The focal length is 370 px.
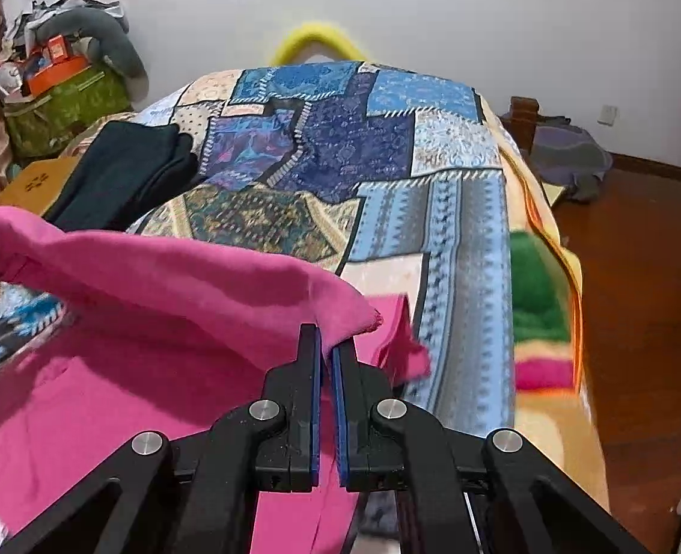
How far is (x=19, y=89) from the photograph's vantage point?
108.8 centimetres

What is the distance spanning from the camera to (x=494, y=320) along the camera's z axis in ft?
1.006

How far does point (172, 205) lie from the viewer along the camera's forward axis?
16.79 inches

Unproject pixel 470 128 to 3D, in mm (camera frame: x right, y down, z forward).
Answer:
(199, -219, 503)

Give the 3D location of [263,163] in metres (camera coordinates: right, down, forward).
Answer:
(-0.118, -0.173, 0.546)

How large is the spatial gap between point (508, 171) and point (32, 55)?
2.066 metres

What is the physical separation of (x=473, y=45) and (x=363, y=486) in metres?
1.523

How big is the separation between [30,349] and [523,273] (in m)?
0.482

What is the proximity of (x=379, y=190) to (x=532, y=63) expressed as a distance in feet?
4.024

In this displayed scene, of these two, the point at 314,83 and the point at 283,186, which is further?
the point at 314,83

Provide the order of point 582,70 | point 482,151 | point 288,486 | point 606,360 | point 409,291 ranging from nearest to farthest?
point 288,486 < point 409,291 < point 482,151 < point 606,360 < point 582,70

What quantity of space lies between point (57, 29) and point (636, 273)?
2569mm

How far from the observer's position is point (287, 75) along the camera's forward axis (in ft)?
2.329

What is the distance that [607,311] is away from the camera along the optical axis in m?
0.928

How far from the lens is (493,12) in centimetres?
104.3

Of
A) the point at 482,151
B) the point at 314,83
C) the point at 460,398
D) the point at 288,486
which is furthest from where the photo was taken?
the point at 314,83

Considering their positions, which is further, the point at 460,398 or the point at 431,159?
the point at 431,159

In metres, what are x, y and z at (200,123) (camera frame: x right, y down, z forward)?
(-0.281, -0.307, 0.665)

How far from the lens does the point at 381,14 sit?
114.5 cm

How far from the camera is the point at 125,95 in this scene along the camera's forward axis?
1.497m

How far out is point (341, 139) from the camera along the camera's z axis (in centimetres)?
57.7

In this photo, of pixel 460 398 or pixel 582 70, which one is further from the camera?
pixel 582 70

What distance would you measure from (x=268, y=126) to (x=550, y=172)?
103.1 cm
